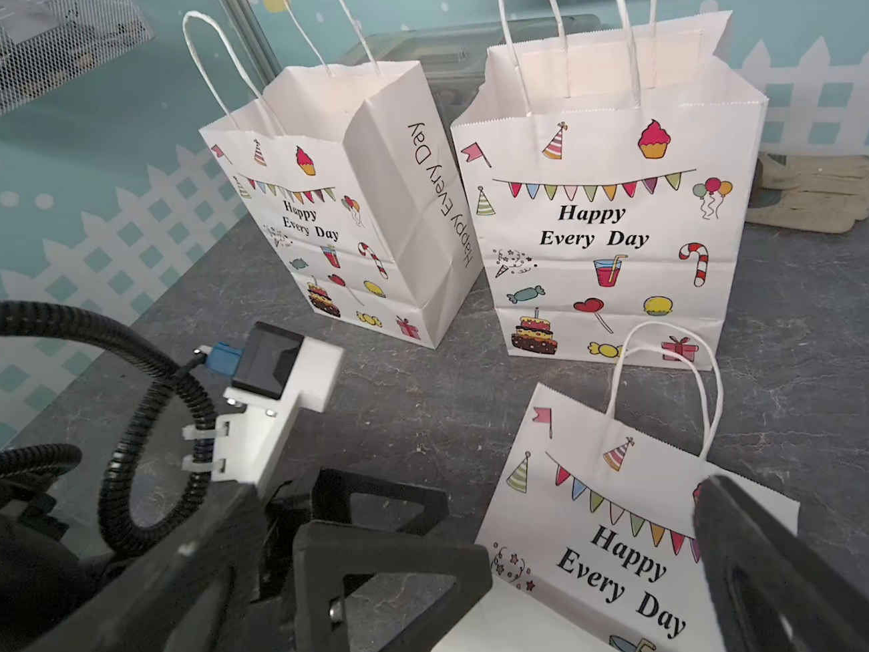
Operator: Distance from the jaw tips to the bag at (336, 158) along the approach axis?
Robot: 0.319 m along the approach axis.
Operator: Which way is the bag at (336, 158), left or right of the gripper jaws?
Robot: Should be left.
